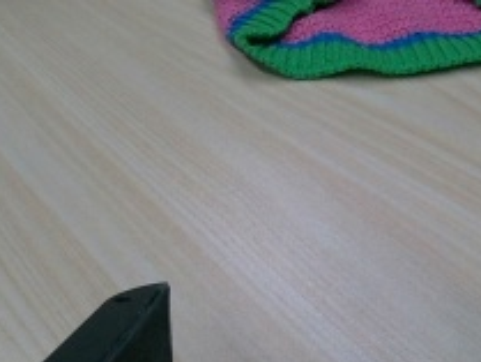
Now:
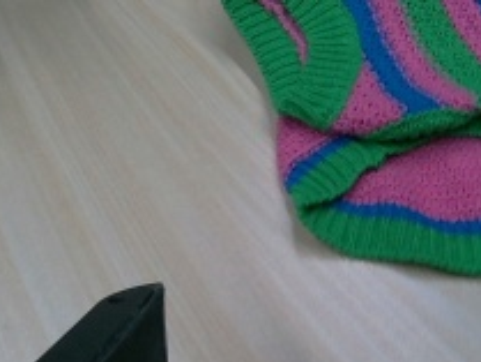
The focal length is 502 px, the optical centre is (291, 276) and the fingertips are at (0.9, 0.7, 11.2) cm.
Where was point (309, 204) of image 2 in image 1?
[251, 35]
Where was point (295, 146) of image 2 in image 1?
[232, 7]
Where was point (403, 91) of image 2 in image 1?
out of view
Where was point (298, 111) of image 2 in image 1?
out of view
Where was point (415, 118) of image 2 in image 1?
out of view
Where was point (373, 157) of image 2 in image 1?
[303, 3]
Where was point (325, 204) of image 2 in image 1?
[266, 40]
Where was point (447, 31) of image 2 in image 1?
out of view
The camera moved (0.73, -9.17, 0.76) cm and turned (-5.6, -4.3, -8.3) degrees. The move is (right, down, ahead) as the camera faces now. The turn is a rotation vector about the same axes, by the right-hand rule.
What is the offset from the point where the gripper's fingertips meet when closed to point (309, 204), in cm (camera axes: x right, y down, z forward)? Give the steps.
In image 1: (251, 35)
Lens distortion: small
Corrected for the turn = (251, 35) rotated by (5.6, 4.3, 8.3) degrees = (328, -29)
Parallax in y = -29 - 204 = -233 px
Pixels from centre = -29 - 276 = -305 px
Depth = (focal length * move down - pixels from centre * move ahead) / parallax = (502 * (-9.17) - (-305) * 0.76) / (-233) = (-4603.34 - (-231.8)) / (-233) = -4371.54 / (-233) = 18.8 cm
Right of the camera = (x - centre x) * depth / focal length = (309 - 291) * 18.8 / 502 = 0.7 cm
Down from the camera = (y - centre y) * depth / focal length = (204 - 276) * 18.8 / 502 = -2.7 cm
From the fingertips = (right, down, depth) - fingertips = (0.7, -2.7, 18.8) - (0.9, 0.7, 11.2) = (-0.2, -3.4, 7.6) cm
Would the fingertips close on that exact spot? no
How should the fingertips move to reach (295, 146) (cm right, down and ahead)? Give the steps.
In image 1: (232, 7)
Lens distortion: small
Corrected for the turn = (232, 7) rotated by (5.6, 4.3, 8.3) degrees = (313, -62)
Parallax in y = -62 - 146 = -208 px
Pixels from centre = -62 - 276 = -338 px
Depth = (focal length * move down - pixels from centre * move ahead) / parallax = (502 * (-9.17) - (-338) * 0.76) / (-208) = (-4603.34 - (-256.88)) / (-208) = -4346.46 / (-208) = 20.9 cm
Right of the camera = (x - centre x) * depth / focal length = (295 - 291) * 20.9 / 502 = 0.2 cm
Down from the camera = (y - centre y) * depth / focal length = (146 - 276) * 20.9 / 502 = -5.4 cm
From the fingertips = (right, down, depth) - fingertips = (0.2, -5.4, 20.9) - (0.9, 0.7, 11.2) = (-0.7, -6.1, 9.7) cm
Would the fingertips close on that exact spot? no
